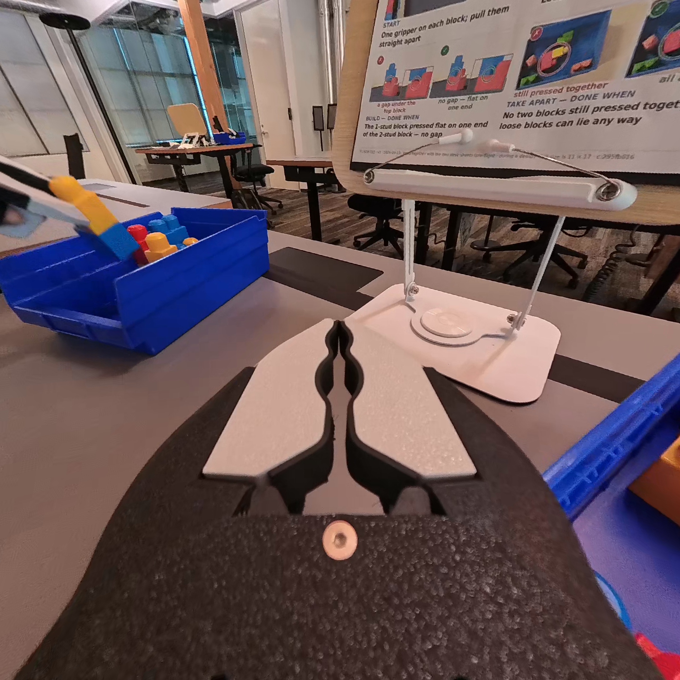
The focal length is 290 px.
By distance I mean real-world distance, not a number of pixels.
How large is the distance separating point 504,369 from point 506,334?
59mm

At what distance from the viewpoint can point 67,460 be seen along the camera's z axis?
23.5 centimetres

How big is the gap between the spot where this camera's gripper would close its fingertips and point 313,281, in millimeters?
360

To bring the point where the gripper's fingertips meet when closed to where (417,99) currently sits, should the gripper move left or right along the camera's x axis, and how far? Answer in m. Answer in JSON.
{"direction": "right", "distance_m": 0.070}

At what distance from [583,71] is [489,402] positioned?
24.8cm

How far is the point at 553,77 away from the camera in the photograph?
0.201 metres

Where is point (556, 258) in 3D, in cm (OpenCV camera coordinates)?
(141.2, -53.5, 186.0)

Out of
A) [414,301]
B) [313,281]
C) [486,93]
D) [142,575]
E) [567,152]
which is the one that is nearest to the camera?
[142,575]

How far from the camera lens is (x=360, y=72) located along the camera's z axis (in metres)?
0.289

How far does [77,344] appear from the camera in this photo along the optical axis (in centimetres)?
37.0

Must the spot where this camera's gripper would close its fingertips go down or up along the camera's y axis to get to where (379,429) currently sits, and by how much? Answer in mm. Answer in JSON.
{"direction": "down", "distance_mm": 32}

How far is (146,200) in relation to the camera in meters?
0.838

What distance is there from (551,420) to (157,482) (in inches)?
11.33

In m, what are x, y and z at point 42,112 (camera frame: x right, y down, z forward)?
(-5.113, -3.914, 4.907)

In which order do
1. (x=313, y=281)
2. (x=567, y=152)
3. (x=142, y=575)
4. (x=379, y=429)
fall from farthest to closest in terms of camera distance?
(x=313, y=281)
(x=567, y=152)
(x=379, y=429)
(x=142, y=575)

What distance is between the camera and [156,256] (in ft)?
1.351

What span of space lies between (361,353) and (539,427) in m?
0.221

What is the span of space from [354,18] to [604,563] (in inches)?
19.03

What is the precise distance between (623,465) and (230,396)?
279 millimetres

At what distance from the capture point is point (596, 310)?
0.374m

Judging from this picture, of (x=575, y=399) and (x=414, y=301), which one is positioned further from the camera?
(x=414, y=301)

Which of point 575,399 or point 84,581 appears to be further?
point 575,399

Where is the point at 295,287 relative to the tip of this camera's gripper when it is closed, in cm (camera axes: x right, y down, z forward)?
(-7.3, -7.9, 33.0)

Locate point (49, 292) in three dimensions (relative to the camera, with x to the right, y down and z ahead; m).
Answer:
(-0.391, -0.065, 0.384)

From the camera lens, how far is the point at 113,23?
4.692 metres

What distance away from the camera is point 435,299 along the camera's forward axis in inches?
15.98
